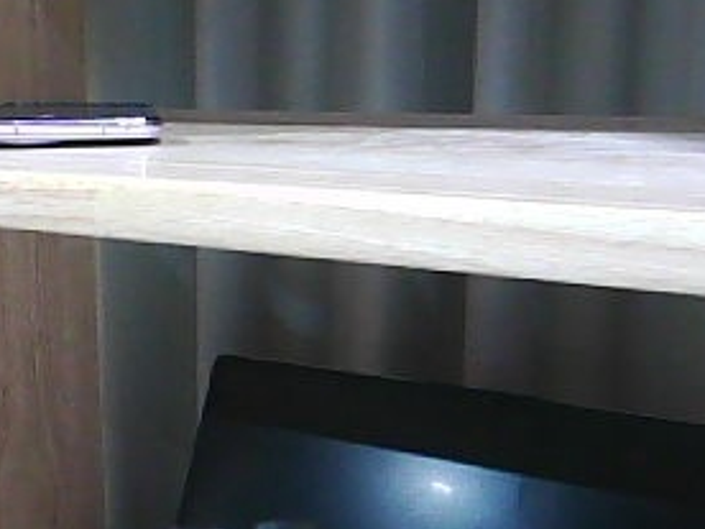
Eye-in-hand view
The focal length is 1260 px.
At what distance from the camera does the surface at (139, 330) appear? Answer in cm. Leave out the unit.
77.7

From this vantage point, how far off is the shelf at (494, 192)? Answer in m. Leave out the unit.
0.315

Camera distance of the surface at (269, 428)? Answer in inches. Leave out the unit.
25.5

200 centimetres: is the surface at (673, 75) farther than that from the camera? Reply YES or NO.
NO

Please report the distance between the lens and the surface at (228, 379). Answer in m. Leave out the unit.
0.667

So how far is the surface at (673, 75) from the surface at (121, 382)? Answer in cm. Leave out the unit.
37.1

